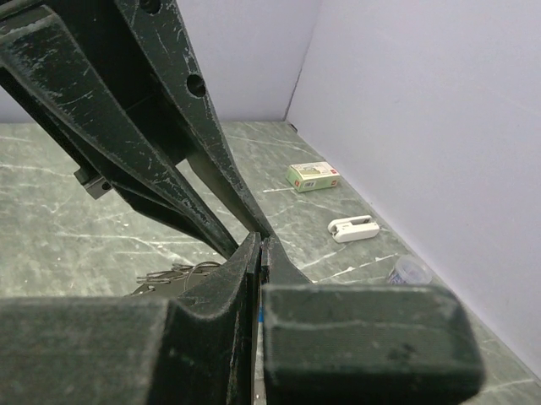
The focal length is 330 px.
depth of the surface at 365,178
Use cm.
Answer: 78.1 cm
Which has the larger depth value, the surface at 518,283 or the surface at 319,296?
Answer: the surface at 518,283
Is the surface at 516,260 nearer to the camera than the surface at 317,101, or the other way round?
Answer: the surface at 516,260
what depth is the surface at 65,62 at
Use cm.
Answer: 10.9 cm
Tell me how far it is between the surface at 516,260 and the surface at 518,283. Use cm.
Answer: 4.0 cm
In this picture, how far from the camera is the surface at 127,284, in cm?
Answer: 44.1 cm
